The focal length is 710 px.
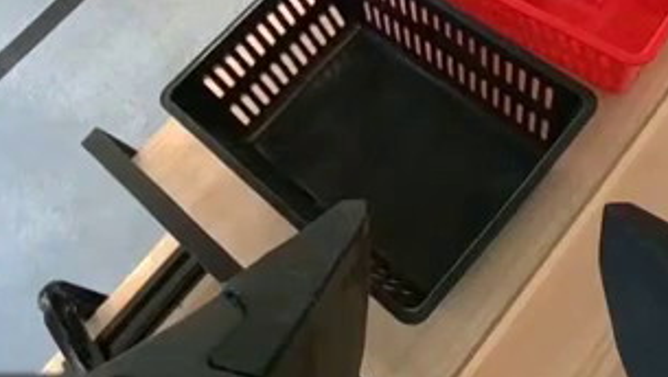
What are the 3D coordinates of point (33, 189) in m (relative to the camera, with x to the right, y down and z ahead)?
(-0.670, -0.004, 1.718)

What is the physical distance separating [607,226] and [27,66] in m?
1.975

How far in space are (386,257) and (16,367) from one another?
1.425 meters

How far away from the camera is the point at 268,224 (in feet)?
1.134

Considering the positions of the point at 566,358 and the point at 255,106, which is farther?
the point at 566,358

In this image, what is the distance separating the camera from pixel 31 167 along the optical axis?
1746 mm

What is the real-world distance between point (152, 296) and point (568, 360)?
0.902ft

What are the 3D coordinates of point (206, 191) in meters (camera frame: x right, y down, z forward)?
(-0.061, 0.001, 0.363)

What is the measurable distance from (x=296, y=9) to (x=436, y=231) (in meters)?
0.126

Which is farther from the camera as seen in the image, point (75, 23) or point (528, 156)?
point (75, 23)

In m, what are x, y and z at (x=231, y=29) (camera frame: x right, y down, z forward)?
(-0.046, -0.072, 0.324)

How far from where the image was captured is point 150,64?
1754 millimetres

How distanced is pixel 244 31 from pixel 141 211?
1.325 metres

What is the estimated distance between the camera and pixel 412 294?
0.293 m

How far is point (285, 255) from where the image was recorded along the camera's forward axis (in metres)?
0.088

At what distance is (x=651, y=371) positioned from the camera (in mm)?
87

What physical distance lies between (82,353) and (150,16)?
145.9 cm

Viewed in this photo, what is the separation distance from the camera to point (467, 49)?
0.307 m

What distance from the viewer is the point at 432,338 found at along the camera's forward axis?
0.986ft

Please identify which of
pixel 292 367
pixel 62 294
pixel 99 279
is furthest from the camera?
pixel 99 279

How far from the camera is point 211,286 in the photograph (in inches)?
19.95

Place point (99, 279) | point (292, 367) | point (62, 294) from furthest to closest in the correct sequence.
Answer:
1. point (99, 279)
2. point (62, 294)
3. point (292, 367)

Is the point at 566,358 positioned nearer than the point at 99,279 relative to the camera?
Yes
